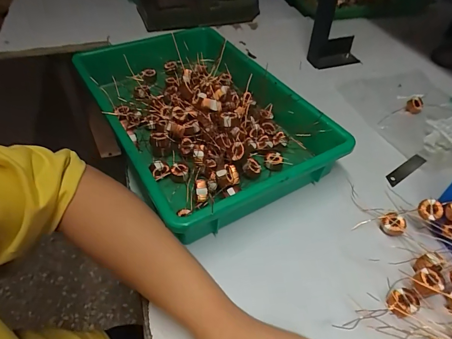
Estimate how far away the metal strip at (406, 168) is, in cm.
44.0
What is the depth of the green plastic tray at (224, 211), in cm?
46.3
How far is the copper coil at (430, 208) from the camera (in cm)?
35.0
